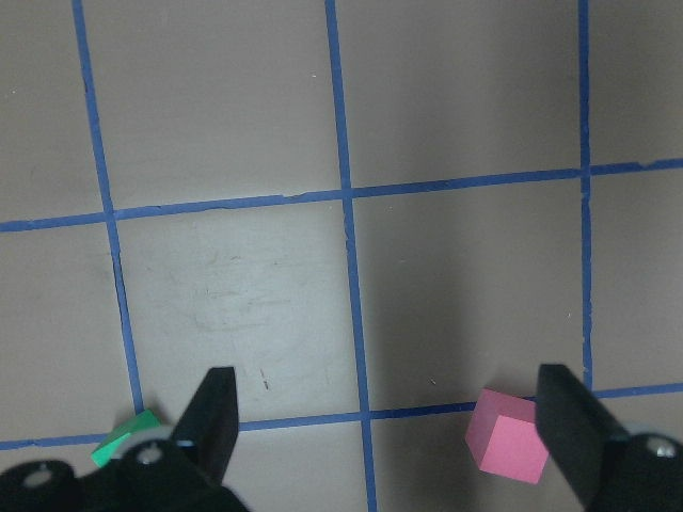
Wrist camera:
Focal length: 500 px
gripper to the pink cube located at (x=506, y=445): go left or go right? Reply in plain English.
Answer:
Relative to the gripper, the pink cube located at (x=506, y=445) is on the right.
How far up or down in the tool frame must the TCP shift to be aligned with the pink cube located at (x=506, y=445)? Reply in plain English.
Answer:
For the arm to point straight at the pink cube located at (x=506, y=445), its up/down shift in gripper coordinates is 21.2 cm down.
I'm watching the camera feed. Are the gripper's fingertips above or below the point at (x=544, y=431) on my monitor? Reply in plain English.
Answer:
In the frame, the gripper's fingertips are above the point at (x=544, y=431).
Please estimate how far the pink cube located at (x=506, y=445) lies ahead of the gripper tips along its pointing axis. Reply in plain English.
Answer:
Measured along the approach axis, the fingertips are short of the pink cube located at (x=506, y=445) by 29.2 cm.
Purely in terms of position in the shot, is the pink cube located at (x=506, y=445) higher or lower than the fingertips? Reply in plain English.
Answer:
The pink cube located at (x=506, y=445) is lower in the shot.
